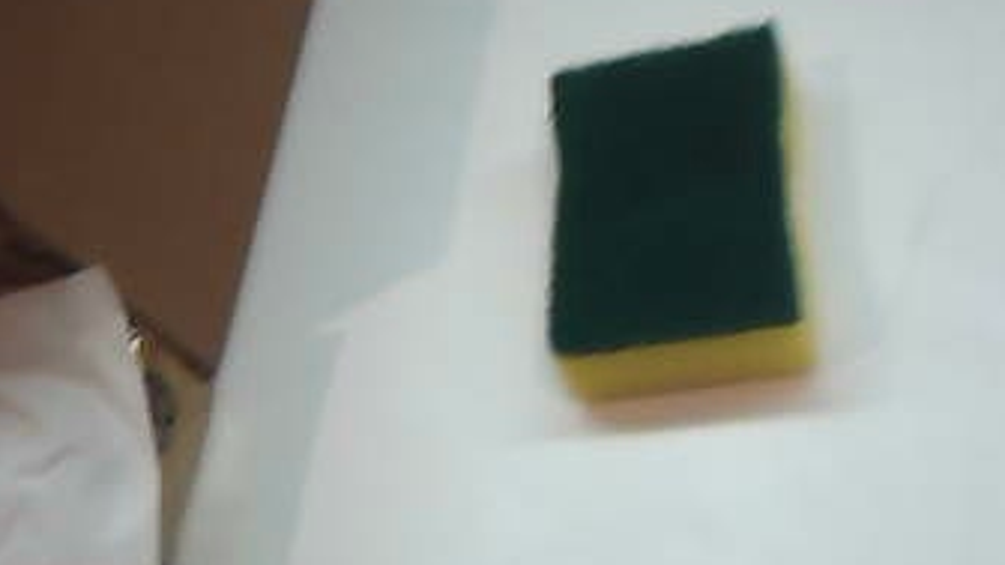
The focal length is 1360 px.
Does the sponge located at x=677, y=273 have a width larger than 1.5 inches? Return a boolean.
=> True
